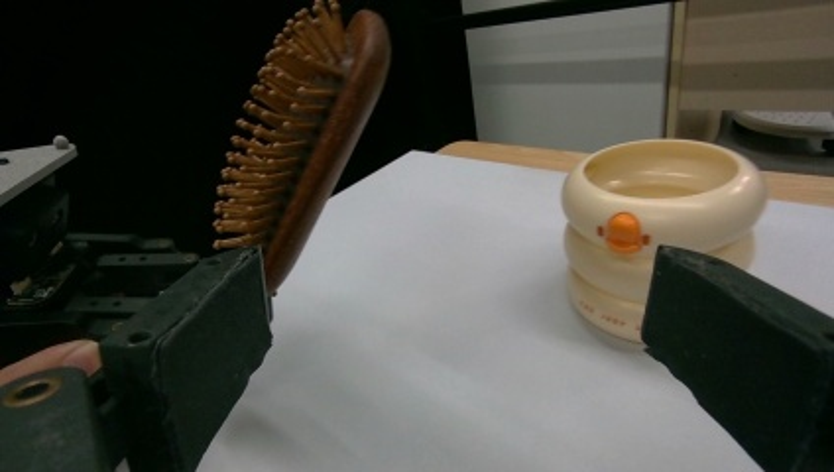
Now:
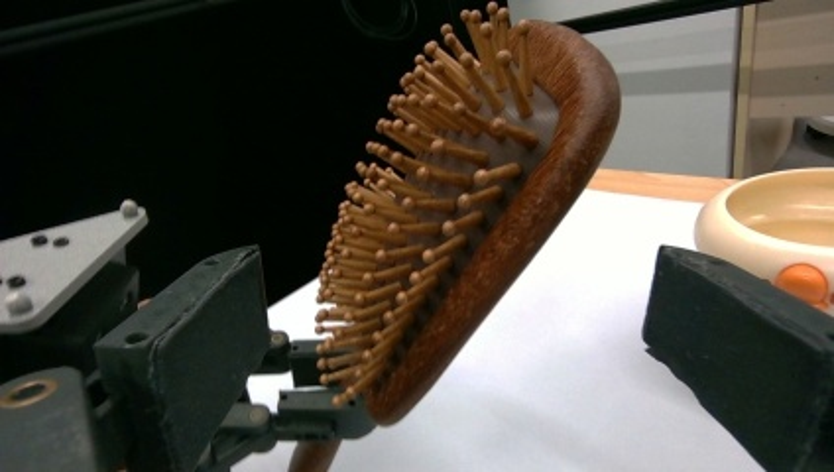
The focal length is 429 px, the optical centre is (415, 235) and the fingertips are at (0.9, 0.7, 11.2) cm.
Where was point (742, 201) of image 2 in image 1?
[605, 167]
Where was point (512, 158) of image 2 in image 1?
[329, 88]
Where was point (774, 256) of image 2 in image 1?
[606, 207]
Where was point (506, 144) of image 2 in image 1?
[327, 79]
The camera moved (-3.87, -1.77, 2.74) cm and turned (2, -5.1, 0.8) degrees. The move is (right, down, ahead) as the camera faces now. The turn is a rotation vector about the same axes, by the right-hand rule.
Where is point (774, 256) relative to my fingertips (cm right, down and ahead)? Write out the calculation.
Match in image 1: (606, 207)
Lens distortion: small
With the camera's turn undone = (606, 207) rotated by (-2, 5.1, -0.8) degrees = (653, 218)
Disparity in x = 653 - 774 = -121 px
Pixels from centre = 653 - 415 = 238 px
Depth = (focal length · move right - pixels from centre · move ahead) / disparity = (429 · (-3.87) - 238 · 2.74) / (-121) = (-1660.23 - 652.12) / (-121) = -2312.35 / (-121) = 19.1 cm
Right of the camera = (x - centre x) · depth / focal length = (774 - 415) · 19.1 / 429 = 16.0 cm
Down from the camera = (y - centre y) · depth / focal length = (256 - 235) · 19.1 / 429 = 0.9 cm
From the fingertips = (right, down, depth) - fingertips = (16.0, 0.9, 19.1) - (0.9, 0.7, 11.2) = (15.1, 0.2, 7.9) cm
Would closing now pinch that exact spot? no
